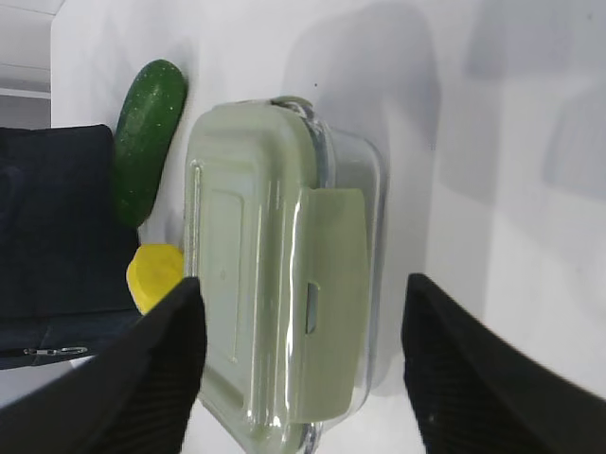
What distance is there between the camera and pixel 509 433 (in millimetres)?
62

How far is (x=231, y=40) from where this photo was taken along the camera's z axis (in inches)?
12.24

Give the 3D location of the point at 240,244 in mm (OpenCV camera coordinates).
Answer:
(-25, 14, 182)

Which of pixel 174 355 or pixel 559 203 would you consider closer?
pixel 174 355

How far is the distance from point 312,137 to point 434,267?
0.234ft

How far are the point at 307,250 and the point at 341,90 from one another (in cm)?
9.9

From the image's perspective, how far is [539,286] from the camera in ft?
0.496

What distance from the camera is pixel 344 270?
0.166 metres

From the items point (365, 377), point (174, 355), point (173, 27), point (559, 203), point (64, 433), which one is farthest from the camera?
point (173, 27)

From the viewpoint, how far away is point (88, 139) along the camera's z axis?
19.15 inches

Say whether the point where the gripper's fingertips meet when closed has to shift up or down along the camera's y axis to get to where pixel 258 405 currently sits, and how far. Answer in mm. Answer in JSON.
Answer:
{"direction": "down", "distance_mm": 48}

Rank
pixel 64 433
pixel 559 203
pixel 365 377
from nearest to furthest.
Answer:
1. pixel 64 433
2. pixel 559 203
3. pixel 365 377

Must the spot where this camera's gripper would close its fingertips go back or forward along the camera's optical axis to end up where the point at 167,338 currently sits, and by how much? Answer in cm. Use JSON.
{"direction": "back", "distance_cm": 3.1}

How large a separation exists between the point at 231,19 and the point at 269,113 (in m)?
0.170

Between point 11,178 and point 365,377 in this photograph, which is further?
point 11,178

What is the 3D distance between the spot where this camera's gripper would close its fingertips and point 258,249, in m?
0.053

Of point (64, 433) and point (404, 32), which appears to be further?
point (404, 32)

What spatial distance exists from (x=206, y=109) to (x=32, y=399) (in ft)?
0.969

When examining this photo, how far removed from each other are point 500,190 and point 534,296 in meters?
0.037

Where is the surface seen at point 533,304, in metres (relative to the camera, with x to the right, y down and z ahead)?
(0.075, 0.031, 0.153)

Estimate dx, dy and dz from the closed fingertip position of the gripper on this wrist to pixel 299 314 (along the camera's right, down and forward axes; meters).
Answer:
(-0.001, 0.011, 0.040)

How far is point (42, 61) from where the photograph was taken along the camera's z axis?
111.1 cm

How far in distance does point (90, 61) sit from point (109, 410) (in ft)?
2.164

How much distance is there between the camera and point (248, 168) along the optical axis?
0.574ft

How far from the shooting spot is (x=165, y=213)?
42.0cm

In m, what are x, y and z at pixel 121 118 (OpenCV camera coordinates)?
(-0.148, -0.074, 0.377)

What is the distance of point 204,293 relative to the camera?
8.44 inches
